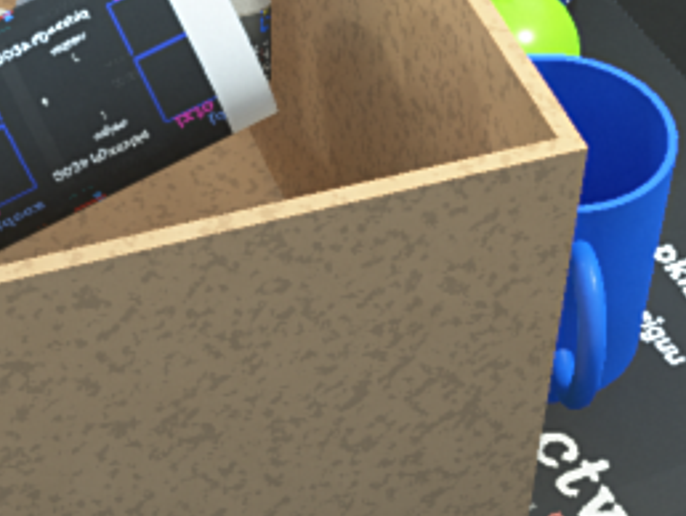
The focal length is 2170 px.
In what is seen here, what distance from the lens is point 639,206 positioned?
766 mm

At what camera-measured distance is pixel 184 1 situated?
0.62 m

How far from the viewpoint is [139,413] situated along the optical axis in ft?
1.99

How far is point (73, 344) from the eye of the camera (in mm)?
576

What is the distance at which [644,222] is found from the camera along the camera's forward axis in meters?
0.78
